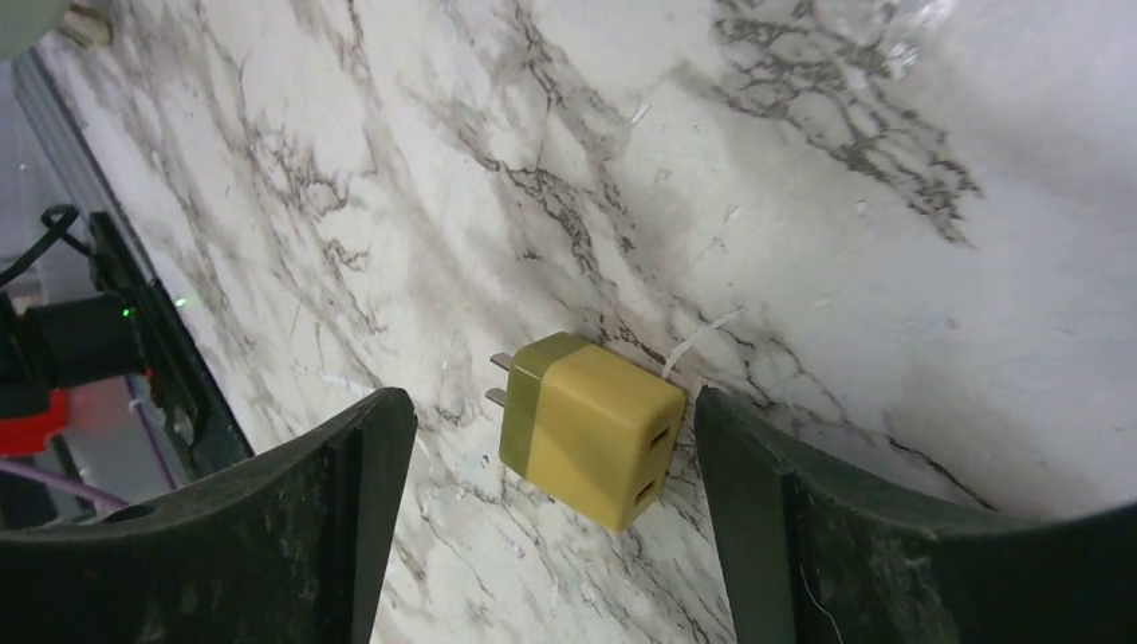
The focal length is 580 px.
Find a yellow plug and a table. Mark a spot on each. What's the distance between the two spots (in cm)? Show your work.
Yellow plug: at (590, 431), depth ~ 15.3 cm
Table: at (870, 175), depth ~ 12.1 cm
Offset across the image ~ 8.3 cm
Depth offset = 15.3 - 12.1 = 3.2 cm
Straight-line distance = sqrt(offset across the image**2 + depth offset**2) = sqrt(8.3**2 + 3.2**2) = 8.9 cm
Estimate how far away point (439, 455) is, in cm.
24.6
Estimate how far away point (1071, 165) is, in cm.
10.1
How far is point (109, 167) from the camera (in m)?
0.429
